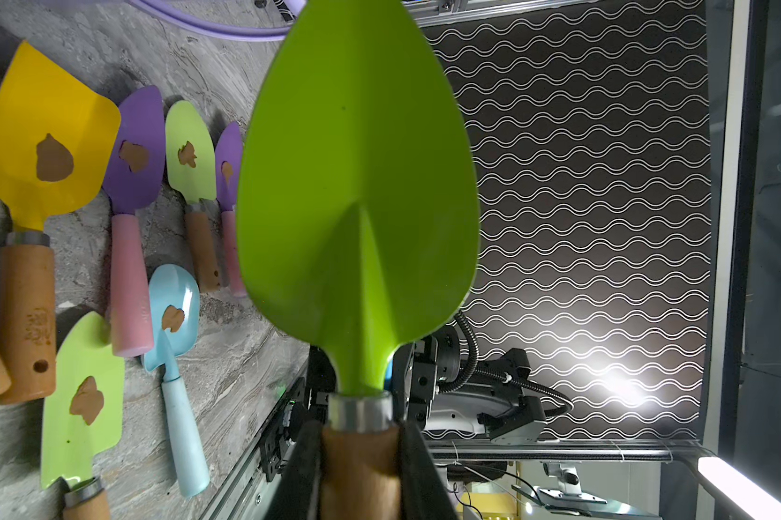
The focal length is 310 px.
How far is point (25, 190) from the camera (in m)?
0.188
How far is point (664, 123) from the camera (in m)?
0.694
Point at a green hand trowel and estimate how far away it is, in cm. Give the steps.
Pixel: (359, 221)
Edge pixels: (244, 279), (472, 279)
Size in pixels = 472 - 244 = 228 px
Actual size ≈ 6.7 cm
Depth = focal length * actual size / size in pixels = 310 * 6.7 / 228 = 9.1 cm
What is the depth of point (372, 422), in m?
0.078
